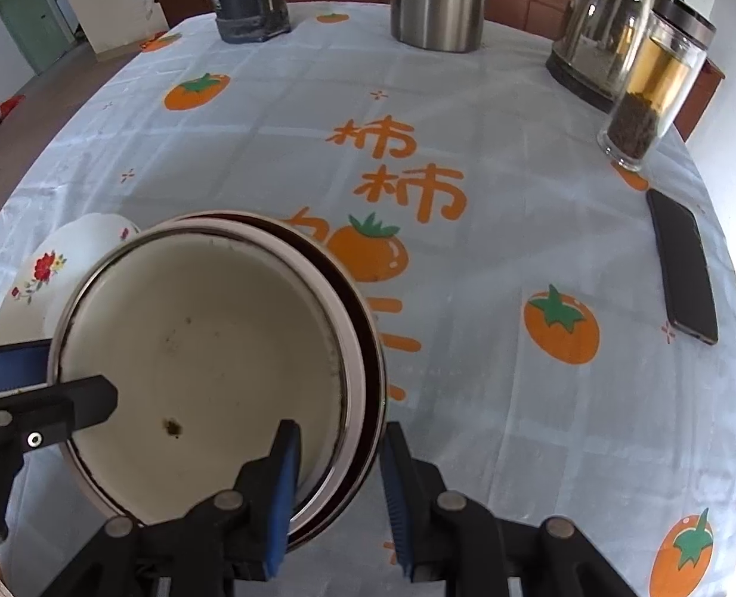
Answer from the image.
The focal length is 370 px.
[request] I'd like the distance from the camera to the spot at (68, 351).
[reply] 9.9cm
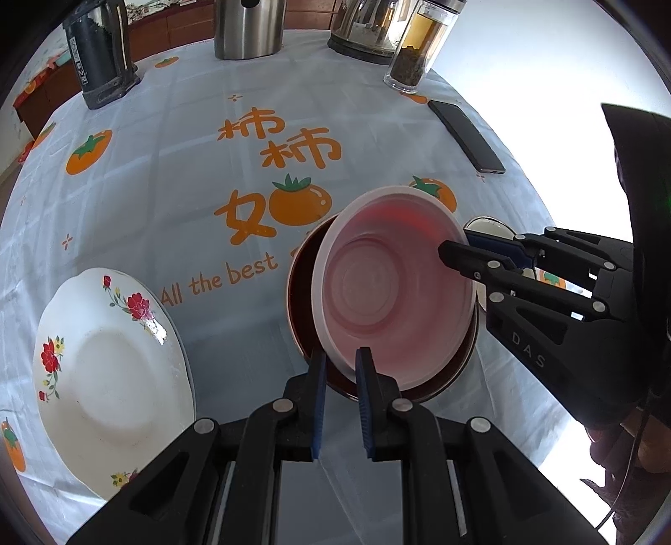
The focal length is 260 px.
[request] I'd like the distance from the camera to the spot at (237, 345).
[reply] 17.8cm
